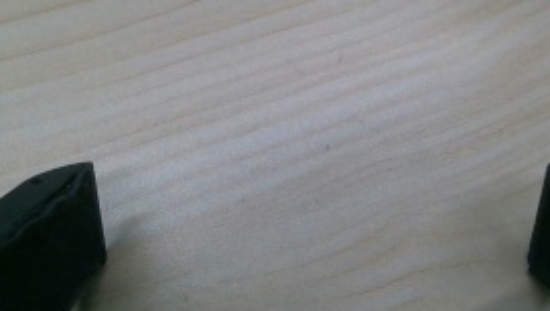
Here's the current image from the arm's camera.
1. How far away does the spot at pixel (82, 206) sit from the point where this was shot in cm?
8.0cm from the camera.
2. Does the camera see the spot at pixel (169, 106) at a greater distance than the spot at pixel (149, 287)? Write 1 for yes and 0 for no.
1
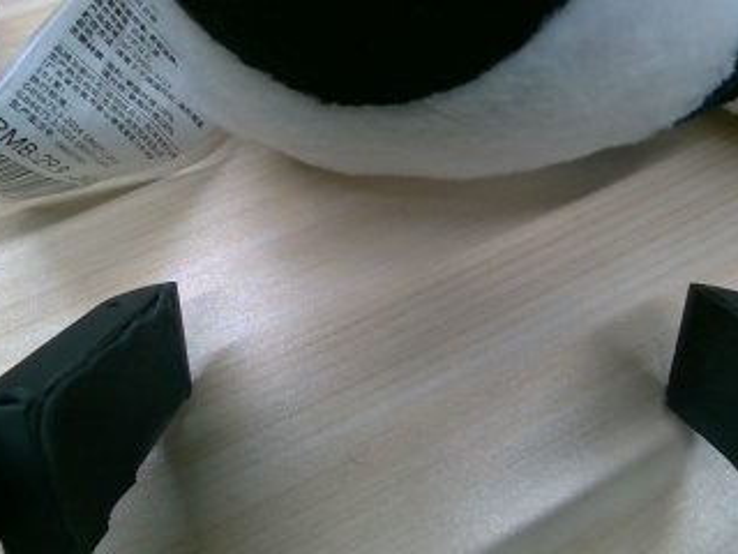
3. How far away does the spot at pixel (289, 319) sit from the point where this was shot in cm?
10.4cm from the camera.
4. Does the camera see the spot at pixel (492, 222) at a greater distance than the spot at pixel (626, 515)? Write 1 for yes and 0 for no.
1
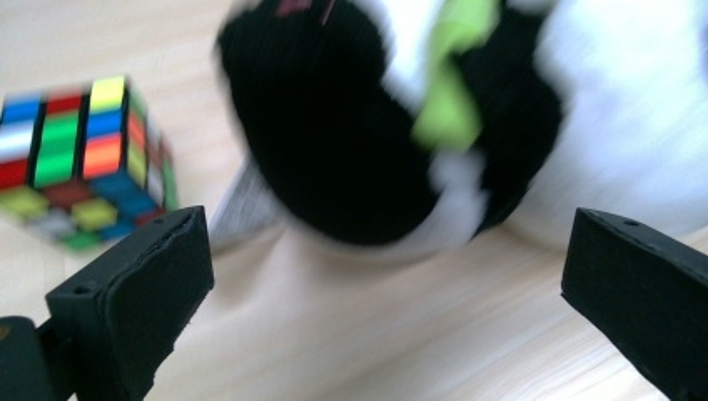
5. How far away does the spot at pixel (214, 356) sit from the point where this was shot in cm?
16.7cm from the camera.
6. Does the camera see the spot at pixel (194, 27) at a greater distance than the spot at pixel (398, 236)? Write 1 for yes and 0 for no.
1
